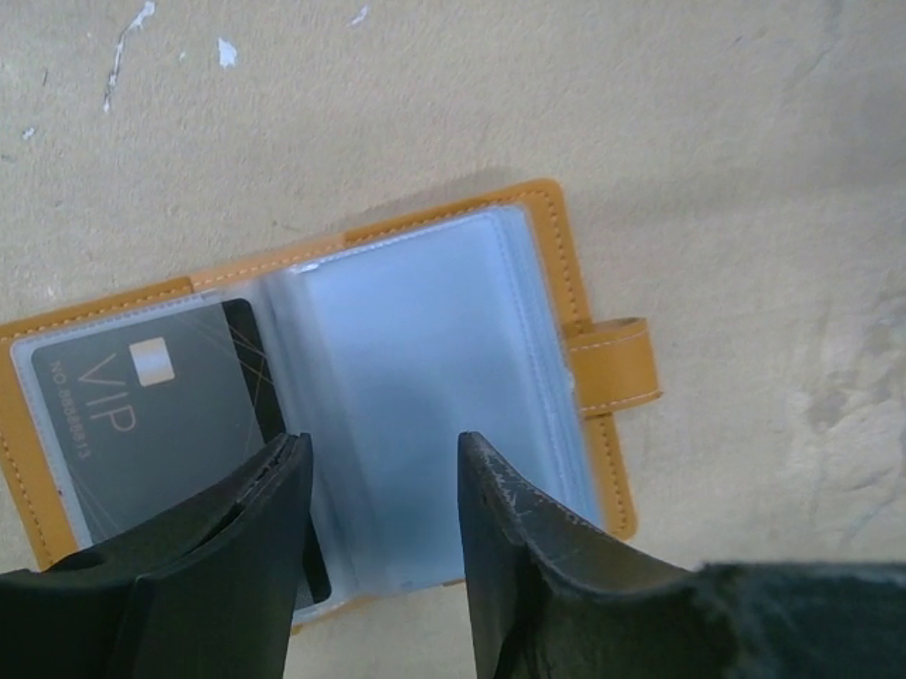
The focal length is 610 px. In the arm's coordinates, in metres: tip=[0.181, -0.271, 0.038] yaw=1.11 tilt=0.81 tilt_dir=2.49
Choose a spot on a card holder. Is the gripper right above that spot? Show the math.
Card holder: pixel (432, 335)
Going straight down, the gripper lands at: (377, 441)
Offset right in the picture ≈ 0.013 m
Offset up in the picture ≈ 0.027 m
Picture right, in the arm's axes = (cos(yaw), sin(yaw)) = (cos(1.11), sin(1.11)) = (0.445, 0.896)
Picture up, in the arm's axes = (-sin(yaw), cos(yaw)) = (-0.896, 0.445)
Move = offset right × picture right + offset up × picture up = 0.013 × (0.445, 0.896) + 0.027 × (-0.896, 0.445) = (-0.018, 0.024) m
New position = tip + move = (0.181, -0.271) + (-0.018, 0.024) = (0.163, -0.247) m
Distance to move = √((-0.018)² + 0.024²) = 0.030 m
Lined up (within 0.02 m)? 0.030 ≥ 0.02, so no
